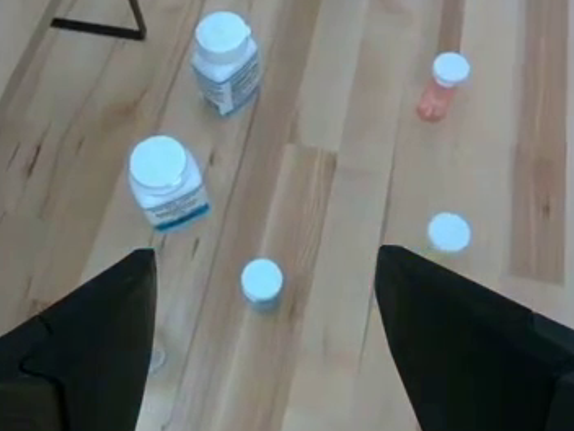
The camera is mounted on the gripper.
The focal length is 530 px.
For horizontal centring in the image, the white cap @ [449, 232] has to move to the left.
Left/right direction to push the white cap @ [449, 232] to the small bottle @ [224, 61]: left.
In image terms, the vertical direction the small bottle must move to reach the white cap @ [449, 232] is down.
